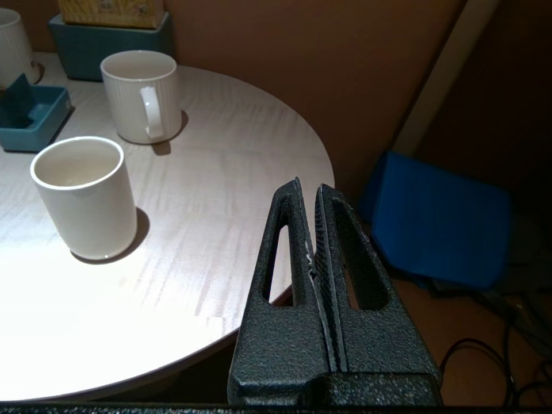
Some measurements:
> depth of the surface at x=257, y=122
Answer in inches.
Estimated at 23.1 inches.
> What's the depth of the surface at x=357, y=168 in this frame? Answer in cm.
The camera is 92.8 centimeters from the surface at x=357, y=168.
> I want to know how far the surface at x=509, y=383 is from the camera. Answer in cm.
Estimated at 61.5 centimeters.
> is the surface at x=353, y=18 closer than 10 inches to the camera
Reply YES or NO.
NO
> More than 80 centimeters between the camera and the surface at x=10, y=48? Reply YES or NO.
NO
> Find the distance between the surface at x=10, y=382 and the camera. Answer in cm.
Around 27.9 centimeters.
